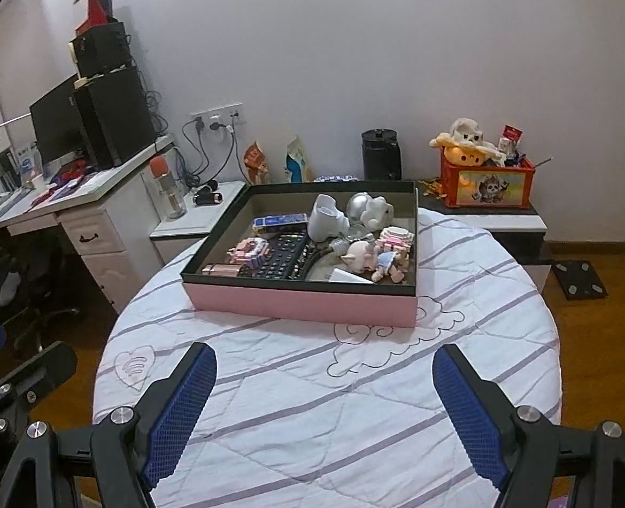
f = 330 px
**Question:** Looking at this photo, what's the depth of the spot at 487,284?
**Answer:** around 14.1 inches

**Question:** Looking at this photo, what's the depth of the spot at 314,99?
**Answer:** around 45.9 inches

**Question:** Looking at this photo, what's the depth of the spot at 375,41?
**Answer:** around 38.9 inches

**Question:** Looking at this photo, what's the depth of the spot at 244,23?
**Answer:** around 39.7 inches

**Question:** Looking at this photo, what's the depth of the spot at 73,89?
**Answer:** around 36.0 inches

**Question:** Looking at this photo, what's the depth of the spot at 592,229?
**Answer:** around 47.8 inches

